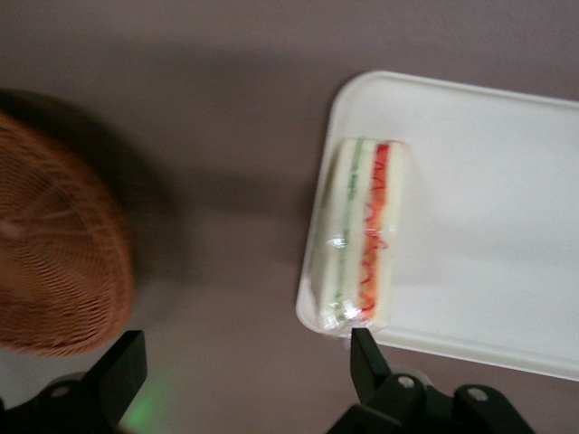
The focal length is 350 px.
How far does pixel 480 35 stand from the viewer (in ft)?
0.790

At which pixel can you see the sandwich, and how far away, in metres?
(363,236), 0.257 metres

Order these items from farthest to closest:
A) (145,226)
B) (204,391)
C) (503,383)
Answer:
1. (204,391)
2. (503,383)
3. (145,226)

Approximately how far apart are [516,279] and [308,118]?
247 mm

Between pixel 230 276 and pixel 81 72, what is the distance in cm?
22.8

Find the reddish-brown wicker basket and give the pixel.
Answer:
(53, 261)

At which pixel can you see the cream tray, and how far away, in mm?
(489,208), 299 mm

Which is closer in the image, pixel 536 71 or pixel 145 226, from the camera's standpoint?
pixel 536 71

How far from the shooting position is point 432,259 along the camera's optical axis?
33.1cm

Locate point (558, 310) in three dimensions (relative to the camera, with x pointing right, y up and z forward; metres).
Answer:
(0.261, -0.087, 0.341)

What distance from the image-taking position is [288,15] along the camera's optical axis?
0.250m

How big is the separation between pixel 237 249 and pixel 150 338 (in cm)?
19.1

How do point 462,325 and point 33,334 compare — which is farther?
point 33,334

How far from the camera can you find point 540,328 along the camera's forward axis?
1.163 feet

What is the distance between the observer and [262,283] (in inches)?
14.69

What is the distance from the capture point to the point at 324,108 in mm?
278

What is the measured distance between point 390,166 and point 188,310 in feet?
0.914

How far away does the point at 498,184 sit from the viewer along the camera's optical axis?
0.946 ft

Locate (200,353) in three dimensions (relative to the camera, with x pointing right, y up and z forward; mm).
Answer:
(-116, -166, 442)

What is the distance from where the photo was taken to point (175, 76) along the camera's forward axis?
11.03 inches
